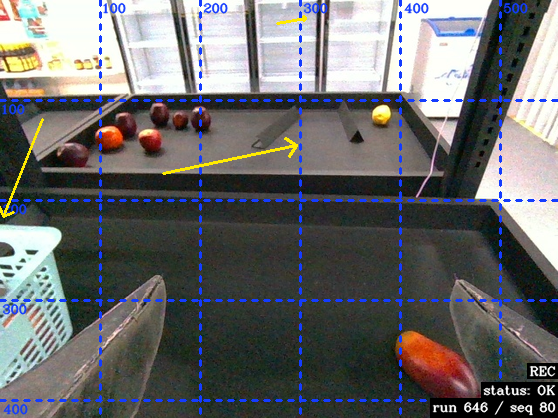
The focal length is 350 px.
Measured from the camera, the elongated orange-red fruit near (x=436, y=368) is 46.1 cm away.
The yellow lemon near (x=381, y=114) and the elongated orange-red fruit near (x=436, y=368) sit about 102.2 cm from each other.
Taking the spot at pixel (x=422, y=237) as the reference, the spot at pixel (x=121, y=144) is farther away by 41.3 cm.
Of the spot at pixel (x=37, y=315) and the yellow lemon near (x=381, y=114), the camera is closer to the spot at pixel (x=37, y=315).
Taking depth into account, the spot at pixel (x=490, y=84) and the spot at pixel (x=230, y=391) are 70.2 cm apart.
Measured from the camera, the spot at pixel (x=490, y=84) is 65.2 cm away.
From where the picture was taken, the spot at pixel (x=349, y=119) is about 128.3 cm away.
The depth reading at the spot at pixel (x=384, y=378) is 49.2 cm.
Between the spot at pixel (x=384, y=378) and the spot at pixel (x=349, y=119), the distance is 98.8 cm.
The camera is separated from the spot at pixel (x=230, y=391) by 48.7 cm.
